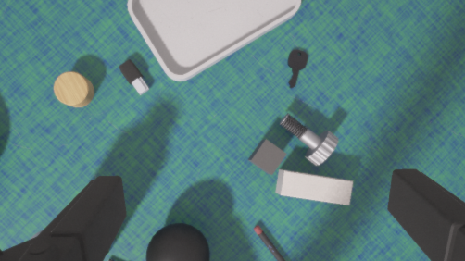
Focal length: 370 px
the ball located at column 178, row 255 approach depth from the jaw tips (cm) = 17
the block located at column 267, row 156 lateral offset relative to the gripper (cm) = right 3
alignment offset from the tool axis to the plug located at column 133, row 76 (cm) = left 11 and up 1
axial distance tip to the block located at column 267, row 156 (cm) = 24
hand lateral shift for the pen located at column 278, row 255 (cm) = right 5
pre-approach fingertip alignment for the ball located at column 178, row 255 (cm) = left 6 and down 15
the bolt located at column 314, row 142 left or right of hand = right
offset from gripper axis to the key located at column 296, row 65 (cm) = right 7 and up 1
